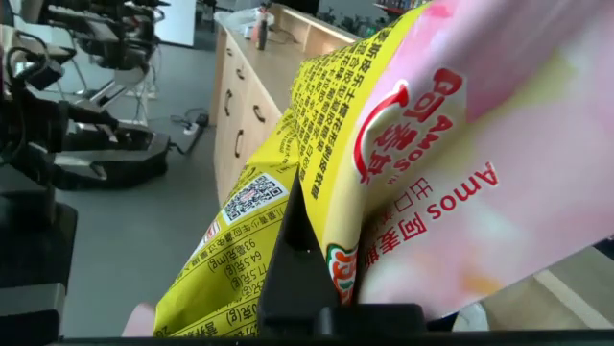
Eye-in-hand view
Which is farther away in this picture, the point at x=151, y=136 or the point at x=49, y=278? point at x=151, y=136
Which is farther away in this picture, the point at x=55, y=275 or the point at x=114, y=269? point at x=114, y=269
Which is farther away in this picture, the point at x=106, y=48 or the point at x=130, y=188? point at x=130, y=188
